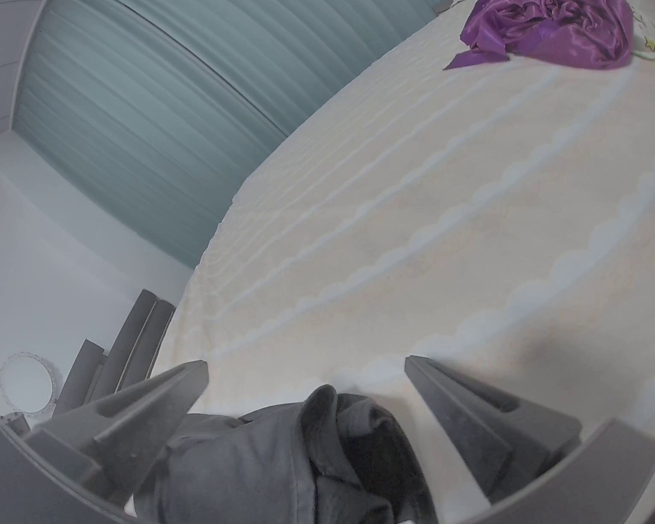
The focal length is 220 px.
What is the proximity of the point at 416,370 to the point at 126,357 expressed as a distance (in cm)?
203.9

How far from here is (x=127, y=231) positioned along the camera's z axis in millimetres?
1592

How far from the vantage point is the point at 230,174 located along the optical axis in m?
1.478

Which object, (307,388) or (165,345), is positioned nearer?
(307,388)

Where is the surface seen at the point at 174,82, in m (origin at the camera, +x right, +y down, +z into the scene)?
(-0.956, -1.162, 0.957)

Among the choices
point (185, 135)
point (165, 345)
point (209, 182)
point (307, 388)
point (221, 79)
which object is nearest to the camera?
point (307, 388)

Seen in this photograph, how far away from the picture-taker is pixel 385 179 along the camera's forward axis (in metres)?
0.231

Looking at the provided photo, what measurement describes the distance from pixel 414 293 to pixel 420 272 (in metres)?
0.016

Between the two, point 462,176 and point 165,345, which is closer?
point 462,176

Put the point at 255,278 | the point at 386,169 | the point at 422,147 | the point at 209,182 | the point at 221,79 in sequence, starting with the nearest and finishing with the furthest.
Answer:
the point at 422,147, the point at 386,169, the point at 255,278, the point at 221,79, the point at 209,182

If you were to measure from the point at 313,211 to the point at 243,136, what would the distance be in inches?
54.27

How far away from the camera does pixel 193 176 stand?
4.720 feet

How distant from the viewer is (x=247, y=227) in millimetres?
505

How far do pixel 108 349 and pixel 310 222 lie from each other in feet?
6.879

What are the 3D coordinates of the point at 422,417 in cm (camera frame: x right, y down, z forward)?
(4.9, 7.6, 9.4)

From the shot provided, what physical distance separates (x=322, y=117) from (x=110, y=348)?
218.8cm

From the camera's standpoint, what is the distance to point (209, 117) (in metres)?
1.172

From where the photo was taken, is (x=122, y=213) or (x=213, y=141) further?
(x=122, y=213)

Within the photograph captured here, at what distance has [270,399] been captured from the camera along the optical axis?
0.162m

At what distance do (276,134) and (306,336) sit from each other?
1498 millimetres

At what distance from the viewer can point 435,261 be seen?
0.462 feet

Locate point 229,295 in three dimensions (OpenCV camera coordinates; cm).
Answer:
(-15.7, 5.6, 33.6)

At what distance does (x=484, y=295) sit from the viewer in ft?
0.352
